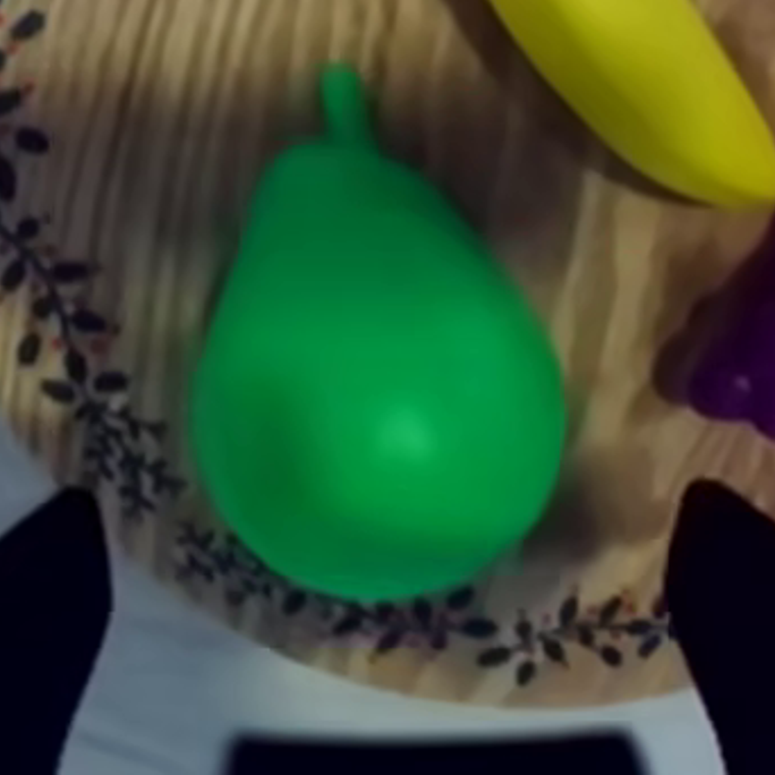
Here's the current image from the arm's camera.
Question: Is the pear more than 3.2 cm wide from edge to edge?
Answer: Yes

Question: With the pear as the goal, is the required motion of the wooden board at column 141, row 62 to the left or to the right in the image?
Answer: right

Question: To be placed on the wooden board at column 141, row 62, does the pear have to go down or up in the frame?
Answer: up

